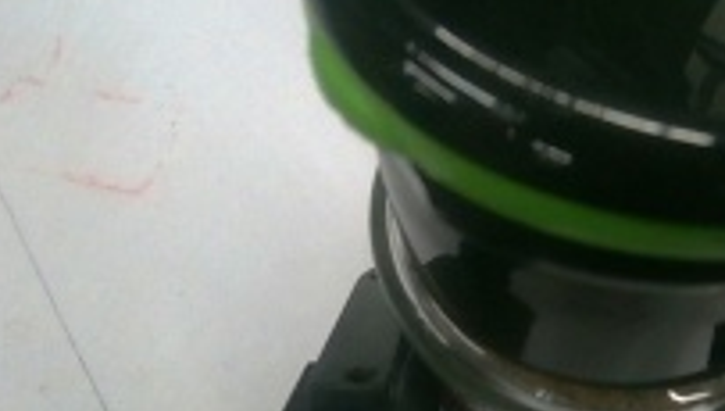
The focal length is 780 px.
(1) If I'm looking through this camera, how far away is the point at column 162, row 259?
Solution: 16.2 cm
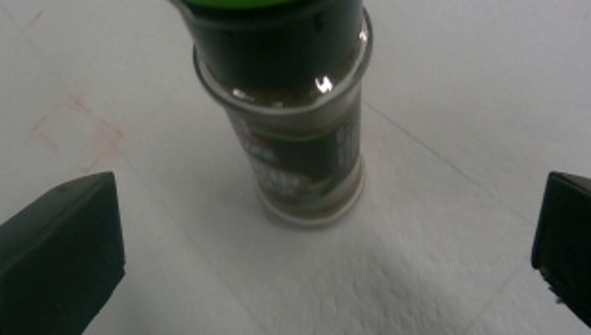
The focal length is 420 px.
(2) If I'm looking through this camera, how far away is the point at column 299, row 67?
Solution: 7.9 cm
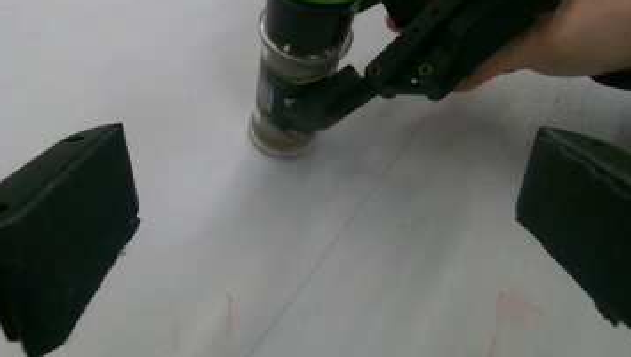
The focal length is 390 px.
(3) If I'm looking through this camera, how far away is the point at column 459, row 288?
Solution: 20.2 cm
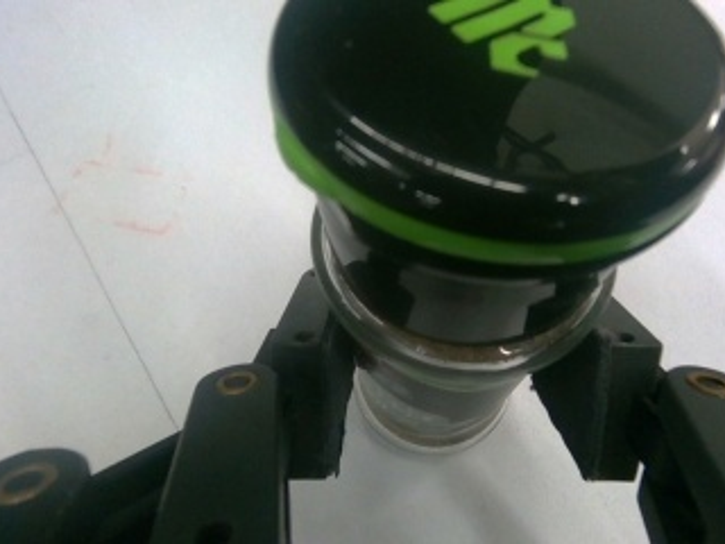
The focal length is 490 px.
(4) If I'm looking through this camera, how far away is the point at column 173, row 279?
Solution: 15.8 cm
